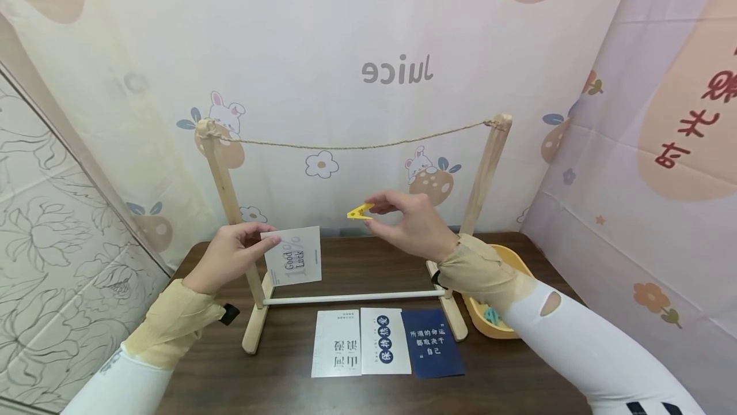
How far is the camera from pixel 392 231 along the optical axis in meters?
0.355

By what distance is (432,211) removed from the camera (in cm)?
34.7

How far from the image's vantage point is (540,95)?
2.006ft

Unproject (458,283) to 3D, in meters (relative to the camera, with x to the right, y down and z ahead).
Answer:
(0.124, 0.104, 0.335)

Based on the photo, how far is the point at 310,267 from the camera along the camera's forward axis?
487mm

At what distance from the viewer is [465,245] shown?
32.9cm

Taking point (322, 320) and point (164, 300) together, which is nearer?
point (164, 300)

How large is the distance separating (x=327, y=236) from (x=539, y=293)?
64.7cm

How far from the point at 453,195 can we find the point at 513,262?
247 millimetres

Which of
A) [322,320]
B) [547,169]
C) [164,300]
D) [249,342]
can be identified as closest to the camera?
[164,300]

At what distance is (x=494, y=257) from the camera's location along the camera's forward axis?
12.74 inches

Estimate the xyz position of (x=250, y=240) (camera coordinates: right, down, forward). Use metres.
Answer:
(-0.180, 0.058, 0.445)

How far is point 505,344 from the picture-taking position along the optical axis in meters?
0.531

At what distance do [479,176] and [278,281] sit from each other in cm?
40.0

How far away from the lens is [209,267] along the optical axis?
1.192 feet

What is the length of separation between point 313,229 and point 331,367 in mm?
301

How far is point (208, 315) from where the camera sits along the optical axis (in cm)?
35.6

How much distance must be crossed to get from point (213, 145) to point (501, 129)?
388 millimetres

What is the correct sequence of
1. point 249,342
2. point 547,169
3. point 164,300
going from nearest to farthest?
point 164,300
point 249,342
point 547,169

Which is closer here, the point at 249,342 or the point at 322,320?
the point at 249,342

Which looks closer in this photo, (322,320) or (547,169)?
(322,320)

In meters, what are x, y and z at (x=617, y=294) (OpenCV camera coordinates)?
(0.526, 0.196, 0.546)

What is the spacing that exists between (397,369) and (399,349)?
39 millimetres
